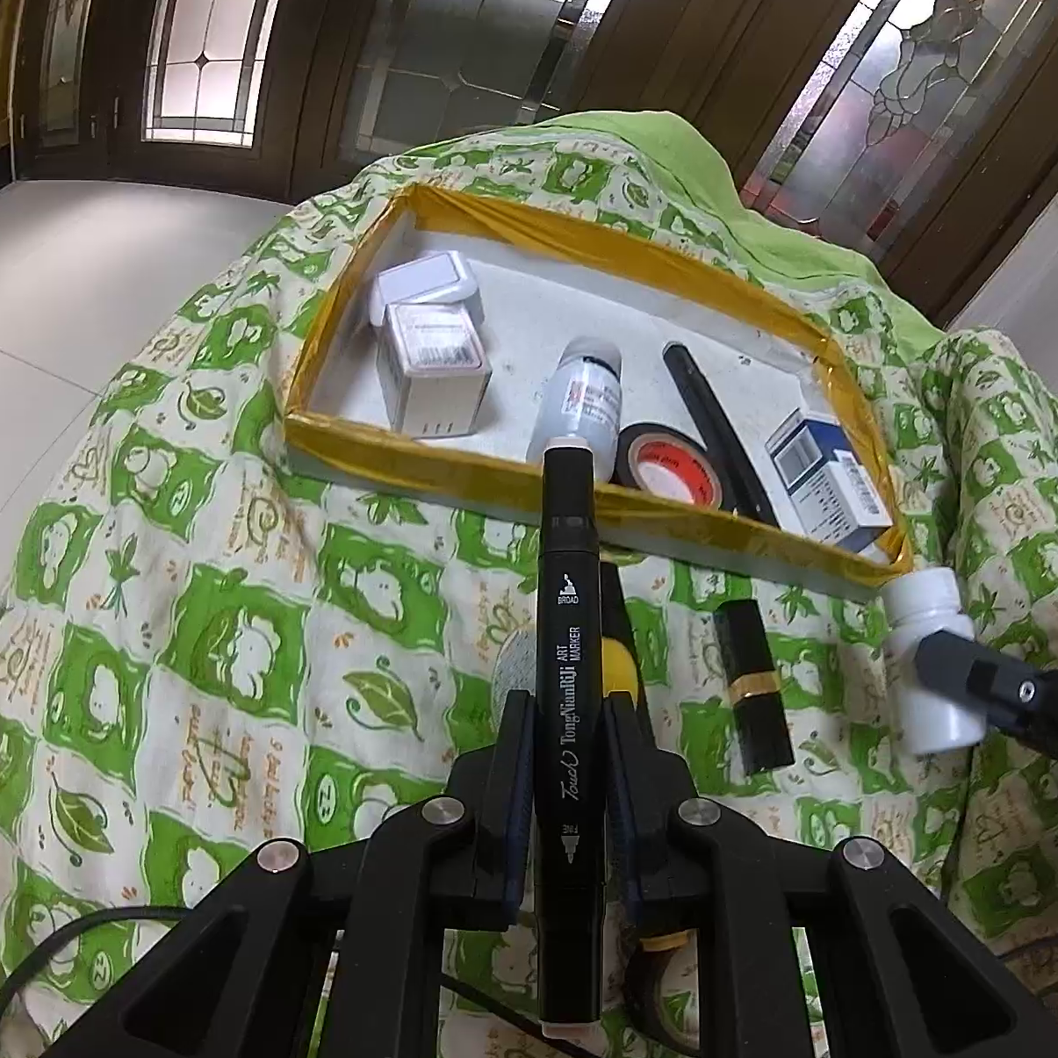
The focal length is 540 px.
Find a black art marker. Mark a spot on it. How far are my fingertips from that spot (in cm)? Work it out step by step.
Where the fingertips would meet: at (564, 705), depth ≈ 13.1 cm
Black art marker: at (569, 628), depth ≈ 11.8 cm
Ahead = object depth - fingertip depth = 11.8 - 13.1 = -1.3 cm
Right of the fingertips ≈ 0.1 cm
Down from the fingertips ≈ -2.1 cm
Distance = sqrt(ahead^2 + right^2 + down^2) = sqrt((-1.3)^2 + 0.1^2 + (-2.1)^2) = 2.5 cm
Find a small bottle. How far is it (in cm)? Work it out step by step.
Location: (586, 391)
Opposite edges: (542, 395), (621, 416)
Size in pixels = sqrt((621 - 542)^2 + (416 - 395)^2) = 82 px
Real size ≈ 3.3 cm
Depth = focal length * real size / size in pixels = 540 * 3.3 / 82 = 21.7 cm
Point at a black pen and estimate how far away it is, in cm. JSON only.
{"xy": [714, 426], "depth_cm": 27.1}
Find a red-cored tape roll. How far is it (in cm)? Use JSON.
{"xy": [670, 474], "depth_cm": 25.4}
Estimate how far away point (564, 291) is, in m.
0.30
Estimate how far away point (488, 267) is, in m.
0.29
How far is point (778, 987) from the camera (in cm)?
4.4
